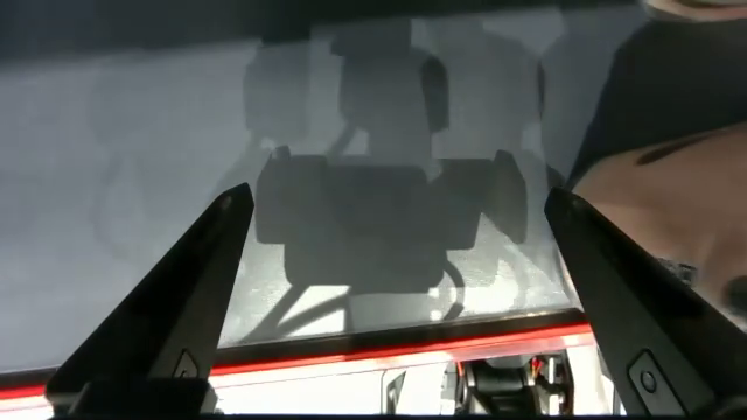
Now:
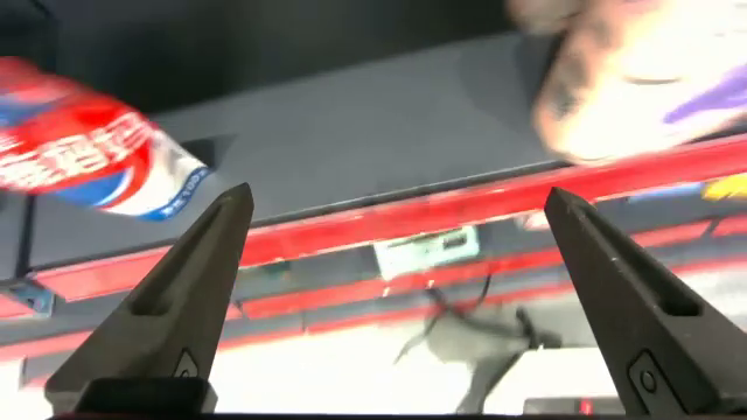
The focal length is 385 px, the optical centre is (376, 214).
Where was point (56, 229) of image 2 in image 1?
out of view
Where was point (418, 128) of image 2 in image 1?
[364, 227]
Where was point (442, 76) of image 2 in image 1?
[425, 106]
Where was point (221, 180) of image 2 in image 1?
out of view
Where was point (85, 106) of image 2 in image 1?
out of view
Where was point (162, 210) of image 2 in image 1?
out of view
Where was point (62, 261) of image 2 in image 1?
out of view
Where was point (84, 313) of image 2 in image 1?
out of view
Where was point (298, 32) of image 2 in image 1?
out of view
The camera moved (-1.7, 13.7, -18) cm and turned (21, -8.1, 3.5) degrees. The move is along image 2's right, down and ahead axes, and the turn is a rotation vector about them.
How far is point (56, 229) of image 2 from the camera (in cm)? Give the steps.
Match in image 1: out of view, so can't triangulate
Depth: about 34.6 cm
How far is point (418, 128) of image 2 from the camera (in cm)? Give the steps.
Match in image 1: (364, 227)
Lens distortion: small
Corrected for the turn = (364, 227) rotated by (-21, 8.1, -3.5) degrees = (426, 377)
Parallax in y = 377 - 128 = 249 px
Pixels from centre = 377 - 214 = 163 px
Depth = (focal length * move down - pixels from centre * move ahead) / parallax = (385 * 13.7 - 163 * (-18)) / 249 = (5274.5 - (-2934)) / 249 = 8208.5 / 249 = 33.0 cm
